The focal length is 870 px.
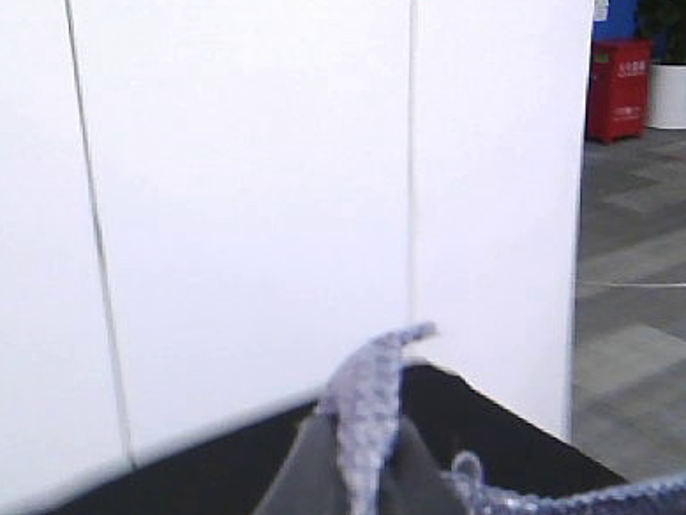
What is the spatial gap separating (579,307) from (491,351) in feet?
6.209

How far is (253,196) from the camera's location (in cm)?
89.1

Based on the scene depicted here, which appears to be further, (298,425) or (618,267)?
(618,267)

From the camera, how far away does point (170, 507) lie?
895 mm

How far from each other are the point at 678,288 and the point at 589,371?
76.5cm

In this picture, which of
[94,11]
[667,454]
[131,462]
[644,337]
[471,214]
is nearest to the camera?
[94,11]

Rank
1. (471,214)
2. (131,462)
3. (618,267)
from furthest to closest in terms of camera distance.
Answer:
(618,267), (471,214), (131,462)

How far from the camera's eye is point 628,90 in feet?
16.861

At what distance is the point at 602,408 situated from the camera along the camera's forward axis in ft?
7.984

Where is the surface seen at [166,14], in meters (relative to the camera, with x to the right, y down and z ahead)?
(-0.156, -0.214, 0.771)

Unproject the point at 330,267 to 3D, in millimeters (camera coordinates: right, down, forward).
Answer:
(-14, 11, 994)

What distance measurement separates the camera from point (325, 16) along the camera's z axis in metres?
0.879

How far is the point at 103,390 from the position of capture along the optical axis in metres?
0.863

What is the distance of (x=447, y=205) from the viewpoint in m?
1.107

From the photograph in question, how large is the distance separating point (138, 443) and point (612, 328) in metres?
2.292

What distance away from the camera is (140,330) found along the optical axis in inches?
33.95

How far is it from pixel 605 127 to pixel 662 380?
114.71 inches

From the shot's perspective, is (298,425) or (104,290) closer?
(104,290)

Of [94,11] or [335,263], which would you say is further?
[335,263]

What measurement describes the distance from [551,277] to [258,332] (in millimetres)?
580

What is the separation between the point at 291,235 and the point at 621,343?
2121 mm

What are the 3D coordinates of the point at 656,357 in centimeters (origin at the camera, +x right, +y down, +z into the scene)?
(97.7, 31.0, 271.1)

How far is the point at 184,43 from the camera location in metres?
0.788
